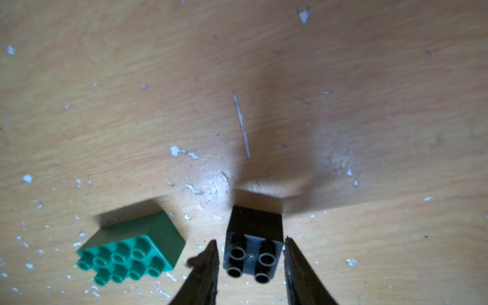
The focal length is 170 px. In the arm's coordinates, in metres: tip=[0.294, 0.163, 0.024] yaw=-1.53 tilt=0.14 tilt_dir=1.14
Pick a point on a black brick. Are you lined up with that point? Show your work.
Black brick: pixel (253, 238)
Where the gripper would land: (247, 248)
Error right in the image ≈ 0.003 m
Error up in the image ≈ 0.010 m
Image right, in the arm's axes = (cos(yaw), sin(yaw)) = (cos(-1.53), sin(-1.53)) = (0.041, -0.999)
Image up, in the arm's axes = (-sin(yaw), cos(yaw)) = (0.999, 0.041)
Move = error right × image right + error up × image up = 0.003 × (0.041, -0.999) + 0.010 × (0.999, 0.041) = (0.010, -0.003) m
Goal = tip + move = (0.294, 0.163) + (0.010, -0.003) = (0.304, 0.160) m
Length of the move = √(0.010² + (-0.003)²) = 0.010 m
Lined up (within 0.02 m)? 0.010 < 0.02, so yes
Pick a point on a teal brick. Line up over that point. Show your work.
Teal brick: pixel (137, 245)
Where the gripper would land: (247, 248)
Error right in the image ≈ -0.065 m
Error up in the image ≈ -0.004 m
Image right, in the arm's axes = (cos(yaw), sin(yaw)) = (cos(-1.53), sin(-1.53)) = (0.041, -0.999)
Image up, in the arm's axes = (-sin(yaw), cos(yaw)) = (0.999, 0.041)
Move = error right × image right + error up × image up = -0.065 × (0.041, -0.999) + (-0.004) × (0.999, 0.041) = (-0.007, 0.065) m
Goal = tip + move = (0.294, 0.163) + (-0.007, 0.065) = (0.287, 0.228) m
Length of the move = √((-0.007)² + 0.065²) = 0.065 m
Lined up before moving (within 0.02 m)? 0.065 ≥ 0.02, so no
